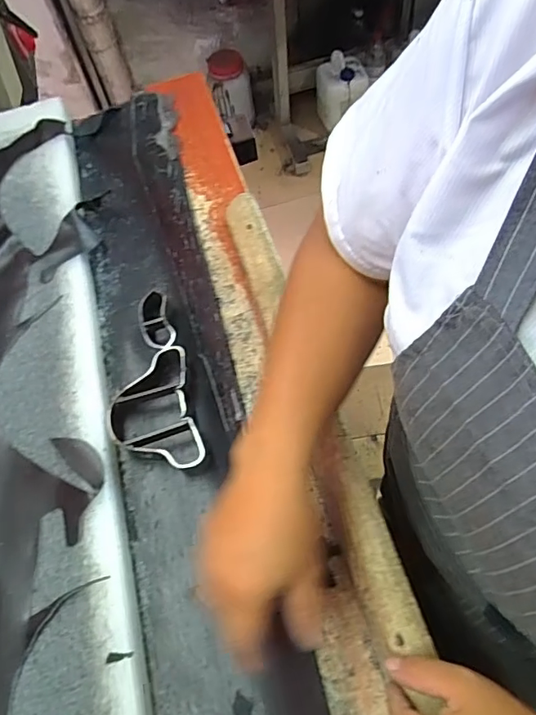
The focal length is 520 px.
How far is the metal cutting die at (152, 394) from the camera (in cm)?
54.0
